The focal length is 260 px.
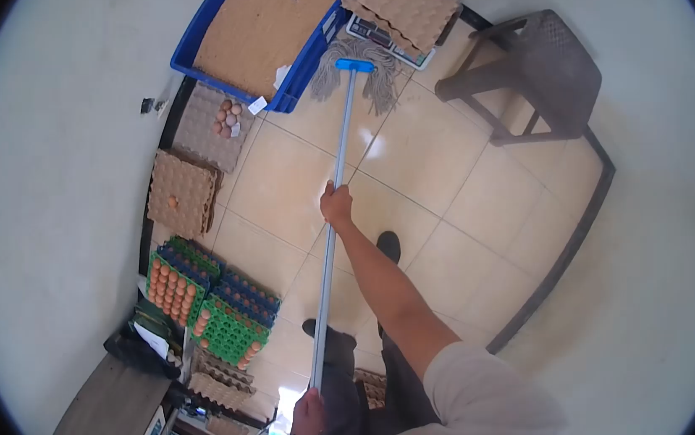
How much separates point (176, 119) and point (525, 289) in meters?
1.906

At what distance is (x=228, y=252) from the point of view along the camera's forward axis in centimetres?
108.3

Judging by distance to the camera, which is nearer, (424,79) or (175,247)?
(424,79)

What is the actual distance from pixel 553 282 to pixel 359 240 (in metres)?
1.248

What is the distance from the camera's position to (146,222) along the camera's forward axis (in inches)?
37.47

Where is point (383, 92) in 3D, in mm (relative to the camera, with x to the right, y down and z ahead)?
(128, -451, 852)

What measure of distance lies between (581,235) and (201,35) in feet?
6.142

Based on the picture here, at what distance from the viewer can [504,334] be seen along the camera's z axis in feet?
3.854

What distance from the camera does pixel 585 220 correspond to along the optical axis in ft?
2.946

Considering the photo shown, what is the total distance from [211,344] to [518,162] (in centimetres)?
153.6

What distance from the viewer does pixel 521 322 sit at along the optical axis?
108.8 centimetres

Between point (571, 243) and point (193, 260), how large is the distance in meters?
1.899

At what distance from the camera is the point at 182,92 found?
782 millimetres

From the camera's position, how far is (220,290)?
92.6 cm

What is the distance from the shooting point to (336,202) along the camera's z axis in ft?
1.834

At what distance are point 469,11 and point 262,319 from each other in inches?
59.11

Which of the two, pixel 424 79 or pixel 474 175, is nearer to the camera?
pixel 424 79

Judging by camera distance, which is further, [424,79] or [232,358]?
[232,358]

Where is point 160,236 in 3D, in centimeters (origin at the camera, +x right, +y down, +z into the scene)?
(-92.2, 9.7, 102.5)

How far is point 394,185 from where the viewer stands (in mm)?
985

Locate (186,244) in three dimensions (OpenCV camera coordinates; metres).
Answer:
(-0.717, 0.124, 0.991)
